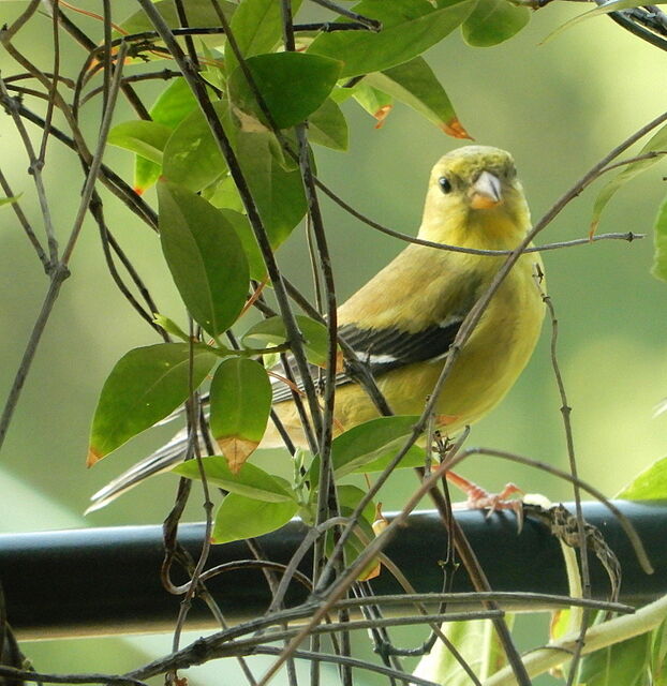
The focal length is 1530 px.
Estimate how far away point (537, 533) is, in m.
0.209
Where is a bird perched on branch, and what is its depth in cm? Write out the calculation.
Position in the image: (428, 310)
Edges: (93, 506), (528, 220)
Span in pixels = √((528 - 93)² + (506 - 220)²) = 521 px
Physical span ≈ 10.5 cm
Distance = focal length · physical span / span in pixels = 1530 · 10.5 / 521 = 30.8 cm
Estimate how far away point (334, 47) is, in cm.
16.8
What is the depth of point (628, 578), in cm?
20.5
